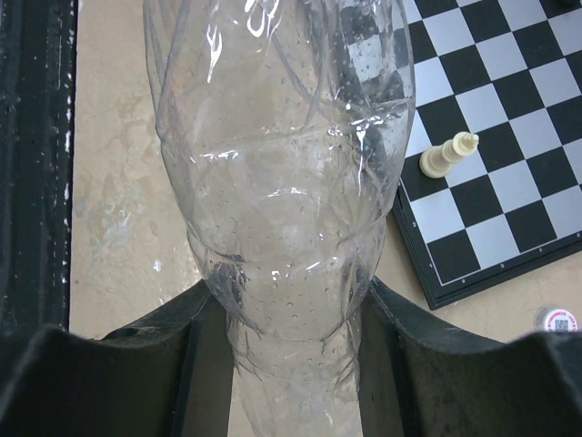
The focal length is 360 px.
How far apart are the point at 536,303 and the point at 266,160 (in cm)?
32.7

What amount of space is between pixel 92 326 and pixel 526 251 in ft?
1.182

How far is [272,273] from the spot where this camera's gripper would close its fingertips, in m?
0.071

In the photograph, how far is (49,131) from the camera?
0.981ft

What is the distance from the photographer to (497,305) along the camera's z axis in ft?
0.998

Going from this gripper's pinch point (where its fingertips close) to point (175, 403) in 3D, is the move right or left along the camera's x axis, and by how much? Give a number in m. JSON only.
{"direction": "left", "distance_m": 0.022}

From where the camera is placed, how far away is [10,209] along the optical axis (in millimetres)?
290

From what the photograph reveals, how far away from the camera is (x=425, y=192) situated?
0.290 meters

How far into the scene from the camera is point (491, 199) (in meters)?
0.292

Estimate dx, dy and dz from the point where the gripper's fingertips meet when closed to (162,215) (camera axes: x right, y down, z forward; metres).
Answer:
(-0.113, -0.025, 0.151)

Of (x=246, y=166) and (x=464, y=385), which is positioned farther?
(x=246, y=166)

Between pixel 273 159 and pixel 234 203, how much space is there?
12 mm

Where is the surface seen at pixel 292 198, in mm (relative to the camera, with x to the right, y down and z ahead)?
(-1, -5, 73)

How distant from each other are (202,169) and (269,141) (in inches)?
0.61

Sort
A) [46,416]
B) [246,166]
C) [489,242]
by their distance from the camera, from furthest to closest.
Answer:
1. [489,242]
2. [246,166]
3. [46,416]

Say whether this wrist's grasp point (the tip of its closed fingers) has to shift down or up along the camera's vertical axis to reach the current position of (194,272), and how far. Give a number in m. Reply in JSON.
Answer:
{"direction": "down", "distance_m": 0.022}

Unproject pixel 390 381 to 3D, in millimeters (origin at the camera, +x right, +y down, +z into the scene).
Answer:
(20, 34, 78)

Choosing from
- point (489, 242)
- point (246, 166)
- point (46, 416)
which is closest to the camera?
point (46, 416)

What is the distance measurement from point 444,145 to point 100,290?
0.961ft

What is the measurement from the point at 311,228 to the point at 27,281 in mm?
310

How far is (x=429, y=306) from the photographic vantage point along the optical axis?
0.283 meters

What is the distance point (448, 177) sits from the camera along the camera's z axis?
0.957 ft

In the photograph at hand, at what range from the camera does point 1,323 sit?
0.282m

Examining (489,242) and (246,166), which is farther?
(489,242)

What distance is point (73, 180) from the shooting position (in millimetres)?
299

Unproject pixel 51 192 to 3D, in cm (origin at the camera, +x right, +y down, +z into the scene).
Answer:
(-20.5, -2.6, 29.4)

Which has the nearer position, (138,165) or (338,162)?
(338,162)
